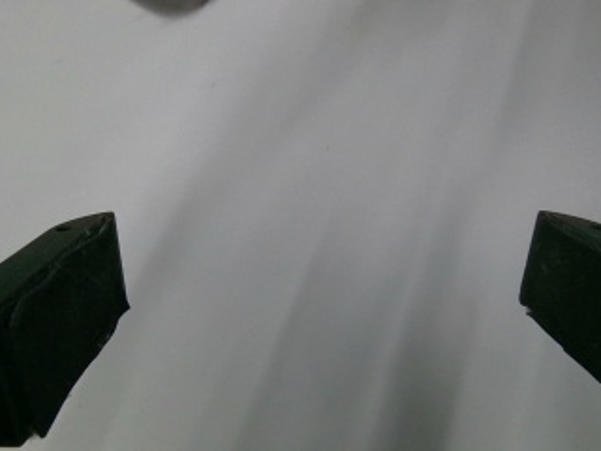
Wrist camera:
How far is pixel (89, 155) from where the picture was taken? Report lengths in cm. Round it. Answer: 18 cm
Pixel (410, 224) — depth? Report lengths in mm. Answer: 148 mm
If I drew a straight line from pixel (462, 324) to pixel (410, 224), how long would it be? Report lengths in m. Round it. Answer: 0.04 m
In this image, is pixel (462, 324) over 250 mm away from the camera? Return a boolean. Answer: false
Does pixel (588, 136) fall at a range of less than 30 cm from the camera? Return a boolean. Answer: true
